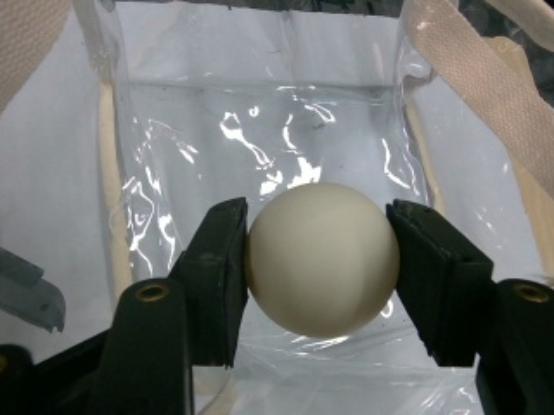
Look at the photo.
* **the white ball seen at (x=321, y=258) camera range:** 3.3 inches
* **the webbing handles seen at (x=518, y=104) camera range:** 7.0 inches
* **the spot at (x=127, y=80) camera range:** 10.6 inches
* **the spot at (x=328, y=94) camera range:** 12.1 inches
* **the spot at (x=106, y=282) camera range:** 9.2 inches
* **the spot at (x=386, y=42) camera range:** 13.3 inches
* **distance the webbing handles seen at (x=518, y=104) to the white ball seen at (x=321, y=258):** 6.1 inches
